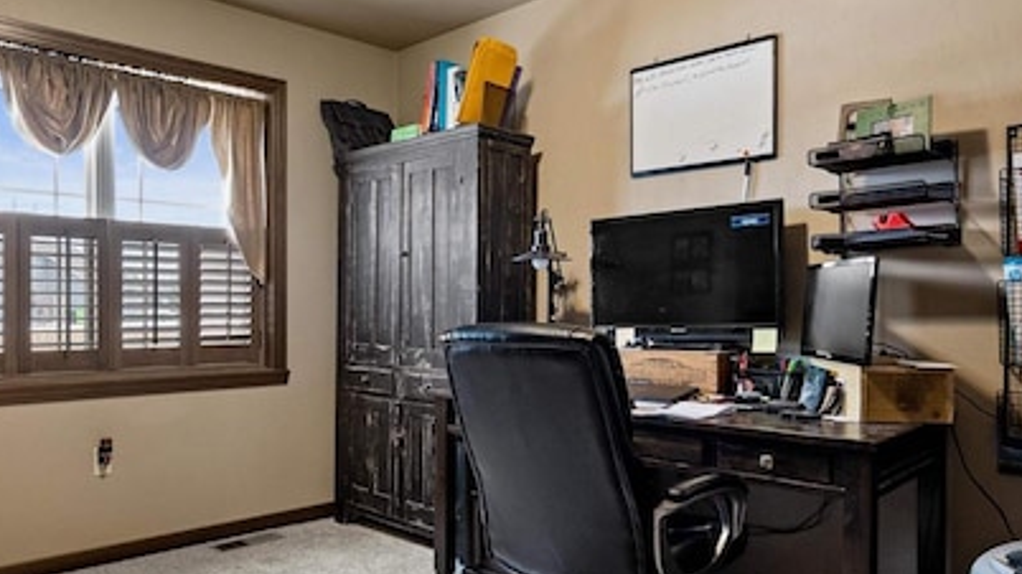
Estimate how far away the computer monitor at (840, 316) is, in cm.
249.4
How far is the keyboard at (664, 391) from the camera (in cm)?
284.2
